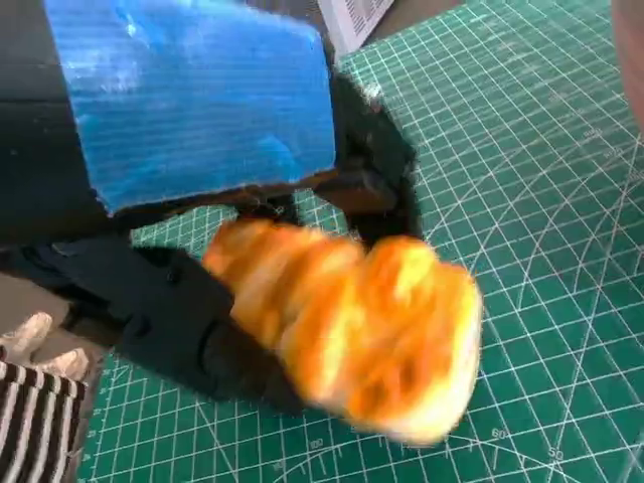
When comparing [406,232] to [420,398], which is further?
[406,232]

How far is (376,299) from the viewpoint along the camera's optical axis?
6.7 cm

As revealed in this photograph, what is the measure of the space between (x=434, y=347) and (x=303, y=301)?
0.91 inches

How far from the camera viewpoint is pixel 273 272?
0.075 metres

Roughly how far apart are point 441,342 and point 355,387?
0.050ft

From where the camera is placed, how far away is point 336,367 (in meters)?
0.064

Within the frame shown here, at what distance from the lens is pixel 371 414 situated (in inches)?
2.37

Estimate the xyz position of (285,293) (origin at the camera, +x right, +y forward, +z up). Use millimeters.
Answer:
(-6, 72, -9)

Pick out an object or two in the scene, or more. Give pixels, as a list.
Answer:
- green mat (524, 132)

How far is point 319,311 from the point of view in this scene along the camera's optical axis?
6.7cm

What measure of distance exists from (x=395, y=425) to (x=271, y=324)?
2.6 cm

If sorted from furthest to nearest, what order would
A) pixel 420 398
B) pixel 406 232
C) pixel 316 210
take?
1. pixel 316 210
2. pixel 406 232
3. pixel 420 398

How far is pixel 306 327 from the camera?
66 mm

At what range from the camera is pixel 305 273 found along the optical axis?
73 mm

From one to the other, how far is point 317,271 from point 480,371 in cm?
12.1

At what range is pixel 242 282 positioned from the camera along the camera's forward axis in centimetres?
7.5

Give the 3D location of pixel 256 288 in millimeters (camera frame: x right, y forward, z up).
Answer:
(-12, 74, -8)

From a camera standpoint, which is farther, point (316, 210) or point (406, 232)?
point (316, 210)
